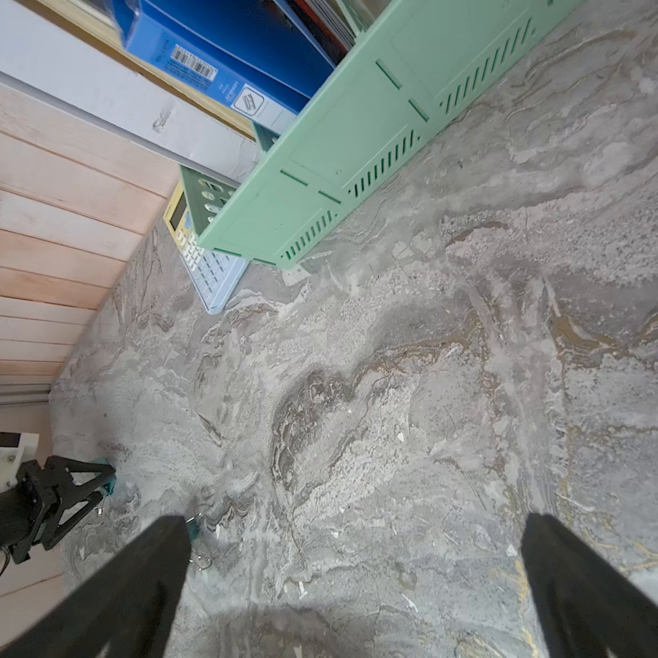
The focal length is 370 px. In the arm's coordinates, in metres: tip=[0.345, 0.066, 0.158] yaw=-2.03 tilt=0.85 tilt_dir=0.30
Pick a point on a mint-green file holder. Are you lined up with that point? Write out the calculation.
Mint-green file holder: pixel (436, 49)
Where the gripper would land if lowered straight down: (519, 445)
Error right in the image ~ -0.018 m
Error up in the image ~ 0.197 m
Image right, in the arm's axes = (cos(yaw), sin(yaw)) = (cos(-2.03), sin(-2.03)) = (-0.443, -0.896)
Image up, in the arm's axes = (-sin(yaw), cos(yaw)) = (0.896, -0.443)
Move = error right * image right + error up * image up = -0.018 * (-0.443, -0.896) + 0.197 * (0.896, -0.443) = (0.184, -0.071) m
Target = tip + move = (0.345, 0.066) + (0.184, -0.071) = (0.529, -0.005) m
Distance to move = sqrt(0.184**2 + (-0.071)**2) = 0.197 m
Lined up (within 0.02 m)? 0.197 >= 0.02, so no
